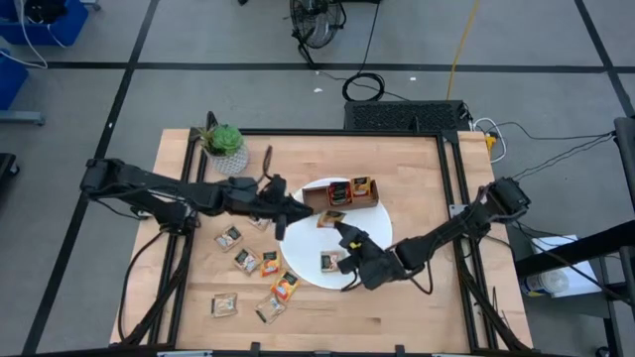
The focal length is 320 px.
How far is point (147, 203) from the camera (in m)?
0.819
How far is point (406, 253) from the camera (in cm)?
73.5
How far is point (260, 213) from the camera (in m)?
0.761
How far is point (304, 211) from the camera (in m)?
0.784
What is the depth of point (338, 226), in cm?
84.0
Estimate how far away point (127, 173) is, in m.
0.672
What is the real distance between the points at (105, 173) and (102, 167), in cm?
1.4
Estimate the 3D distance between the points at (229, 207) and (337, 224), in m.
0.284
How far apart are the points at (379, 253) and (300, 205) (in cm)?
22.9
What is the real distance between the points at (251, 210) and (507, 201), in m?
0.565
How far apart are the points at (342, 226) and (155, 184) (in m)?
0.460
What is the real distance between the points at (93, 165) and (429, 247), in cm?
76.6
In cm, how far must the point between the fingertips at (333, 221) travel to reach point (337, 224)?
2.0
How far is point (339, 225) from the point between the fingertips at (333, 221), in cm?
2.6
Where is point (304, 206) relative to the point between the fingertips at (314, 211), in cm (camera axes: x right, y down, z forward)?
-2.5, -1.3, -0.5
